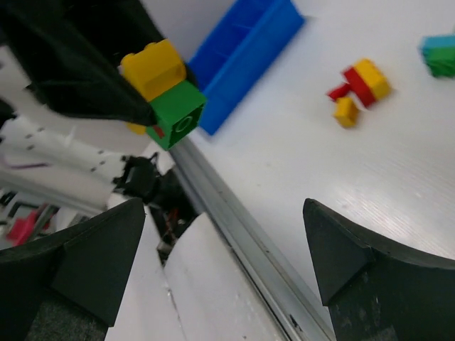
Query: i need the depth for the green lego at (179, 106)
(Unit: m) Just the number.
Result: 0.161
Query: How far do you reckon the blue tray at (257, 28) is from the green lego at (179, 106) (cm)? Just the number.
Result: 48.6
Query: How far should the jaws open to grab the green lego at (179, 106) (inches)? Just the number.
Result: 1.6
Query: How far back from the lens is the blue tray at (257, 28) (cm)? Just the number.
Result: 56.9
